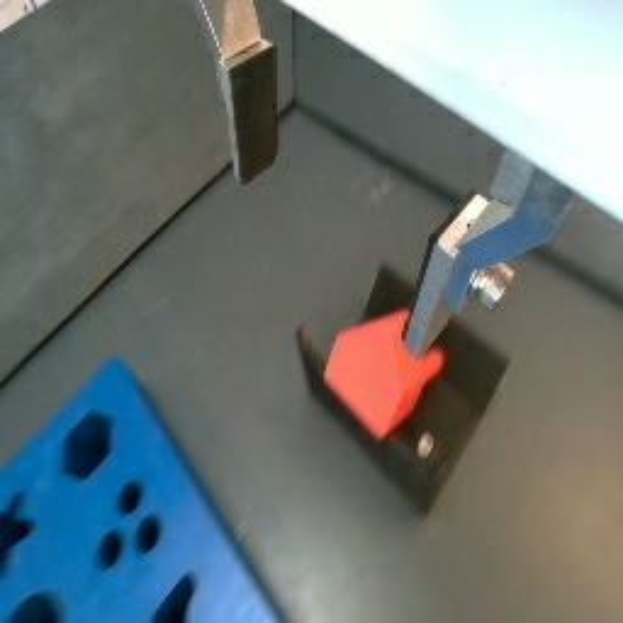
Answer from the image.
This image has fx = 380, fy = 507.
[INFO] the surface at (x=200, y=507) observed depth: 25.8 cm
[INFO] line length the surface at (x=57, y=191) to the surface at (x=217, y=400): 25.3 cm
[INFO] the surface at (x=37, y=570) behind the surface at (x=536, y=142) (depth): 19.3 cm
